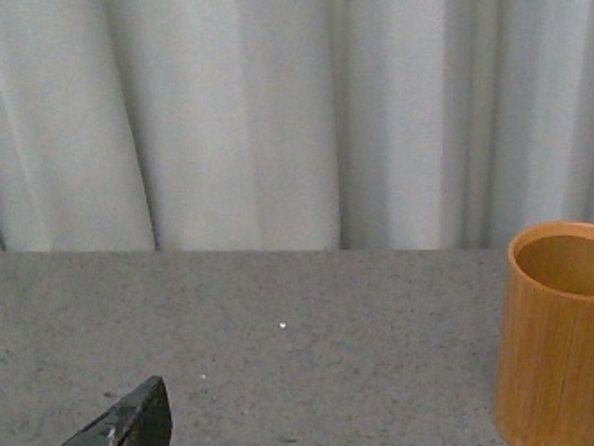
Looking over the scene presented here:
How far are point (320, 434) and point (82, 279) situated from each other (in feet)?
0.925

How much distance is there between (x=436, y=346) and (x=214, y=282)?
201 mm

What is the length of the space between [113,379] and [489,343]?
0.275 metres

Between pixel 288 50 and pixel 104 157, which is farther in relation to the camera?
pixel 104 157

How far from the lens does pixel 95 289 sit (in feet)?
2.046

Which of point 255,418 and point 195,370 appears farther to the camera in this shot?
point 195,370

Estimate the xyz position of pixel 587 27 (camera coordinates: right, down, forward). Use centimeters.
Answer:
(22.6, -15.3, 53.2)

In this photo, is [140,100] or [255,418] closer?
[255,418]

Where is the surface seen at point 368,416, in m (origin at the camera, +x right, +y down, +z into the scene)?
(0.048, 0.129, 0.467)

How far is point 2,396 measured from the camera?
1.703 ft

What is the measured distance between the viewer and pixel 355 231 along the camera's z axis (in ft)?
2.230

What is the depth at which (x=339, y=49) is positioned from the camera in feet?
1.960

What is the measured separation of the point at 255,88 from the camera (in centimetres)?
57.5

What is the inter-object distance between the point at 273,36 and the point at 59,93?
6.98 inches

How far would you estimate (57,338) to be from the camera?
571 mm

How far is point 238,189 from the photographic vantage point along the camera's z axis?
632 millimetres

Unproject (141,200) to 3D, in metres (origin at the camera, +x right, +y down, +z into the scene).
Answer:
(-0.137, -0.020, 0.660)

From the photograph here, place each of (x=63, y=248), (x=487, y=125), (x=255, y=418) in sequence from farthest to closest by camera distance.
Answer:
(x=63, y=248)
(x=487, y=125)
(x=255, y=418)

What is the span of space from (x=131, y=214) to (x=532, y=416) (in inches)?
15.78

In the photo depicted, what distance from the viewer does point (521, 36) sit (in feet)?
1.893

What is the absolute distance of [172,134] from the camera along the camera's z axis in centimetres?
63.7

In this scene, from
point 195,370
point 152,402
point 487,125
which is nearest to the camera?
point 152,402

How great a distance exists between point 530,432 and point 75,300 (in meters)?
0.382
